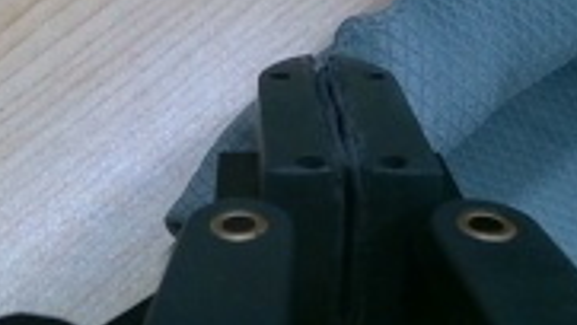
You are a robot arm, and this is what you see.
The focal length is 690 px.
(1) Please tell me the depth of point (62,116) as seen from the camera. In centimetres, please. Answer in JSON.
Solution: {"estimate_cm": 15.3}
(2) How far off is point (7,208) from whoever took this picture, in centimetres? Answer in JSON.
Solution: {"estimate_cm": 14.2}
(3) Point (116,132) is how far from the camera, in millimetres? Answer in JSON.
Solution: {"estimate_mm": 153}
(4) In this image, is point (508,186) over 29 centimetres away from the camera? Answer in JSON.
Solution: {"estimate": false}
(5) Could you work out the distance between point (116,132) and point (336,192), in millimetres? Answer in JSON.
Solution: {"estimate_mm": 86}
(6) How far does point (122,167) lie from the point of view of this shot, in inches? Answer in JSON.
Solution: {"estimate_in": 5.9}
